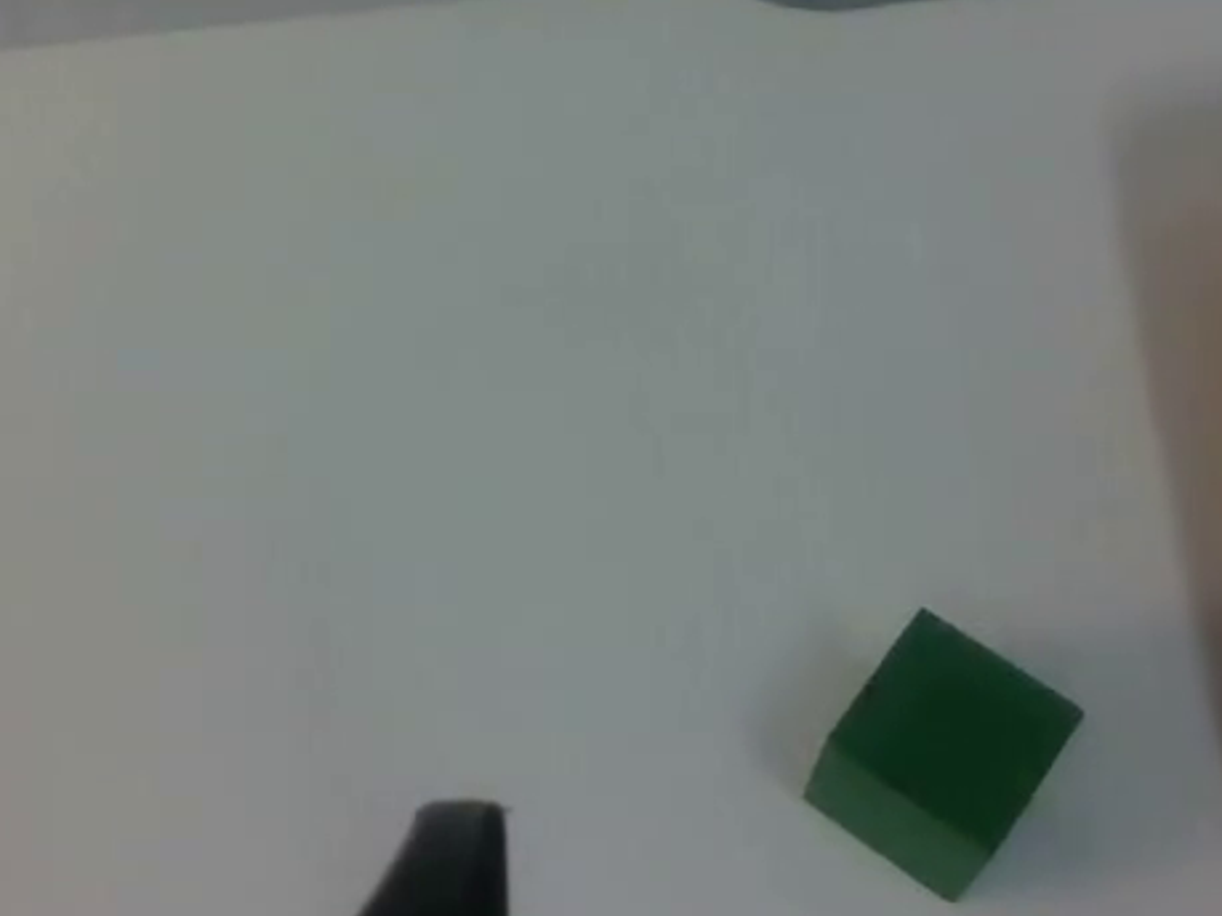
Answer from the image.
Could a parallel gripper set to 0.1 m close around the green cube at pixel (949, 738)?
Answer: yes
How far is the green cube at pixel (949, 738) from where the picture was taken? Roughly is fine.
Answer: 0.43 m
